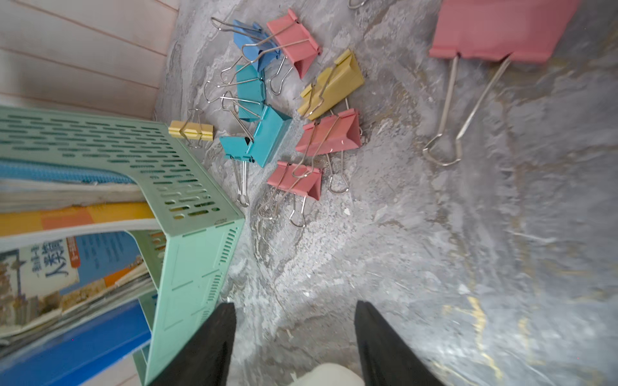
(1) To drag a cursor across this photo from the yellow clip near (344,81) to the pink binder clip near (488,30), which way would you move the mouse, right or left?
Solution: right
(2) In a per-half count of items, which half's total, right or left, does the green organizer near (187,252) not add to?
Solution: right
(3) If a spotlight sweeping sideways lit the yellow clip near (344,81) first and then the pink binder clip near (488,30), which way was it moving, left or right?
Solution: right
